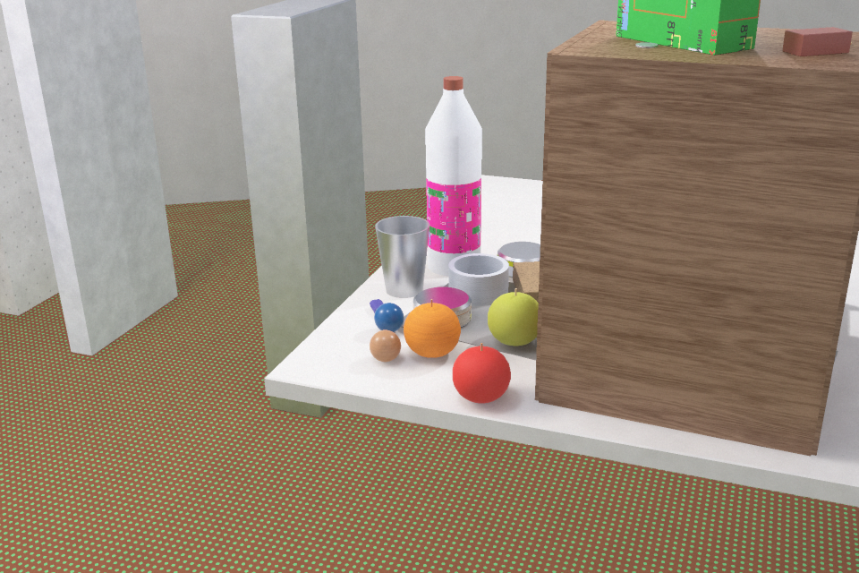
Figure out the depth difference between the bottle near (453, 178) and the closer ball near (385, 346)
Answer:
21 centimetres
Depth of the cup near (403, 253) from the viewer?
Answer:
139 centimetres
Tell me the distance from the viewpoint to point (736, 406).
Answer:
104 centimetres
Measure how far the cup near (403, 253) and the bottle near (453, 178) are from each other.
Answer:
15 centimetres
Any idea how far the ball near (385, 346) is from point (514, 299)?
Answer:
19 centimetres
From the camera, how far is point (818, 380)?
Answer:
99 centimetres
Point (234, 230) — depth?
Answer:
411 centimetres
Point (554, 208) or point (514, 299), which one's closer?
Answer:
point (554, 208)
